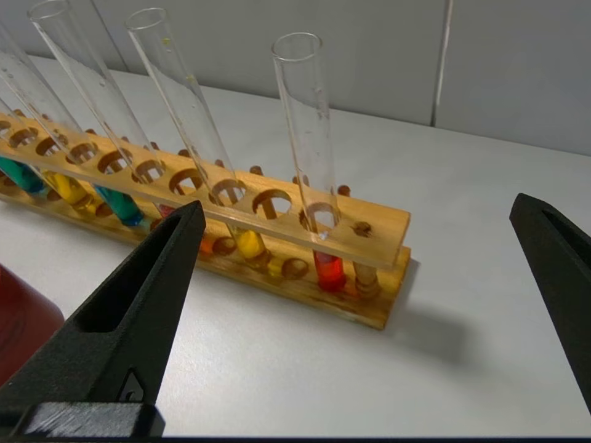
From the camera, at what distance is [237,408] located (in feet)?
0.811

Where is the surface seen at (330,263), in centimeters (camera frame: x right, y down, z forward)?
(2.2, 2.6, 24.7)

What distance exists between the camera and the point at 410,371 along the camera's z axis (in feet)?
0.798

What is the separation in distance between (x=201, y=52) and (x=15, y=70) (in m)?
0.255

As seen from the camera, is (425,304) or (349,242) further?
(425,304)

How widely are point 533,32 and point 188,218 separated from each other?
0.971 feet

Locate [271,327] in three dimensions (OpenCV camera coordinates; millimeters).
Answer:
(-16, 73, 277)

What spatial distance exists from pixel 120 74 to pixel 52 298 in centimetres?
33.4

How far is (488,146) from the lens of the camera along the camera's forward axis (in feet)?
1.166

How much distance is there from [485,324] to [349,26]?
0.873 ft

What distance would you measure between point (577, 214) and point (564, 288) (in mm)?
256

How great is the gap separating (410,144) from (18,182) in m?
0.353

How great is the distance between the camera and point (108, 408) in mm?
64

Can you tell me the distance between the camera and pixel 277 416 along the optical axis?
0.240 meters

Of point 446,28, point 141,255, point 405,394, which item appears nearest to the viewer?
point 141,255

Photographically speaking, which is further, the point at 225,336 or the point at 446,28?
the point at 446,28

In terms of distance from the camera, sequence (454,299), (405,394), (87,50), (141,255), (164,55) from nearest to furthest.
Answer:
(141,255), (164,55), (87,50), (405,394), (454,299)

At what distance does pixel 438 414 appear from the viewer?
225 millimetres

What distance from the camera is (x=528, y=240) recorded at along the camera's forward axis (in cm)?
11.0

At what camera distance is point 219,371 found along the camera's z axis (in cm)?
26.4

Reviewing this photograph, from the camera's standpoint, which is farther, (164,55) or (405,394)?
(405,394)

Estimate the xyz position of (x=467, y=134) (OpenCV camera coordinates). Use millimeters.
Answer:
(164, -83, 369)

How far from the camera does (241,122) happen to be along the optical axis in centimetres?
43.0
